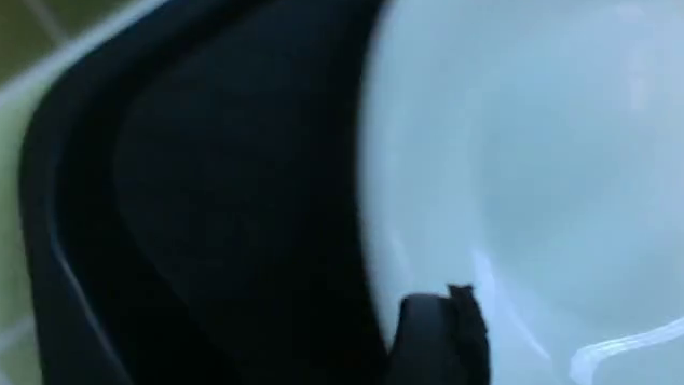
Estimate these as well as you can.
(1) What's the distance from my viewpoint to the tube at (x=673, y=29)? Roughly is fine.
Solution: I can't find the tube in this picture.
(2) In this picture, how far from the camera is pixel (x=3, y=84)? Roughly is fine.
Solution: 168 millimetres
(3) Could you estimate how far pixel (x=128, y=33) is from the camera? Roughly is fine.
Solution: 167 millimetres
